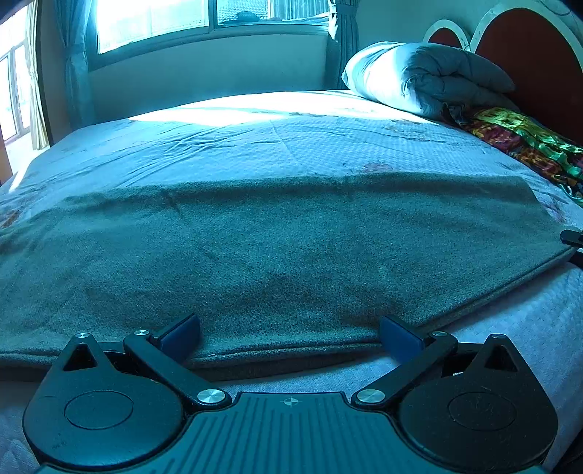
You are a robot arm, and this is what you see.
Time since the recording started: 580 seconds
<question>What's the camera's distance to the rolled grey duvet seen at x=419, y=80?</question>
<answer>60.0 cm</answer>
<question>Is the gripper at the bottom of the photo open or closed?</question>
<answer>Open</answer>
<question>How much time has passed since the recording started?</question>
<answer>580 seconds have passed since the recording started.</answer>
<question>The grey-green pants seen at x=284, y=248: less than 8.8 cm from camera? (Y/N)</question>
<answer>N</answer>
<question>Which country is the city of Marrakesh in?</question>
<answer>Morocco</answer>
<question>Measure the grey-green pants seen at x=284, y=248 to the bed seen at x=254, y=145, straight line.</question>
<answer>27.1 cm</answer>
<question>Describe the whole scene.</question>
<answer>A bed with a light blue sheet stands in a room with windows and curtains. A long piece of dark grey-green fabric is laid flat across it, with bulky bedding piled at the far right near a wood-trimmed headboard. Two black gripper fingers reach in from the bottom of the photo.</answer>
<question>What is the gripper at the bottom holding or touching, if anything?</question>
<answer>Holding nothing; its tips are by the fabric's near edge</answer>
